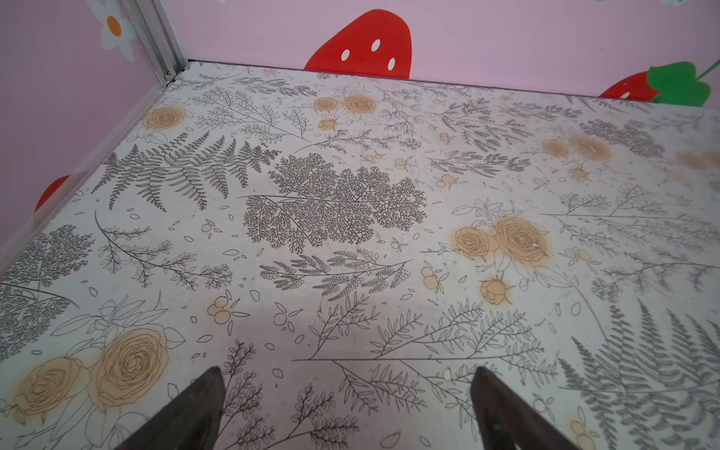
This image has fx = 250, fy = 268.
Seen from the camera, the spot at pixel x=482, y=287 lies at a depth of 18.0 centimeters.
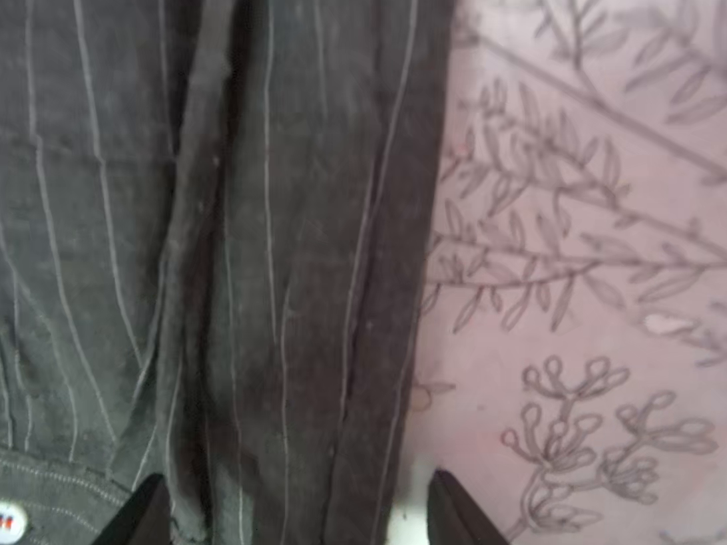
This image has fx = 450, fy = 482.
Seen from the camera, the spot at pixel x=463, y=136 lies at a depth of 7.6 centimeters.
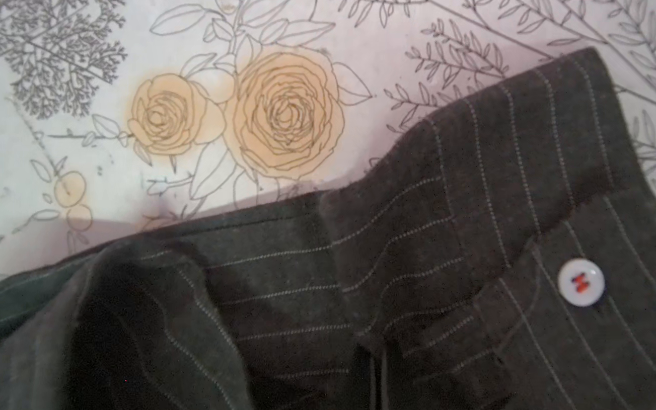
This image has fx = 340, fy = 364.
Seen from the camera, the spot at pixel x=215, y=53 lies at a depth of 11.6 centimeters.
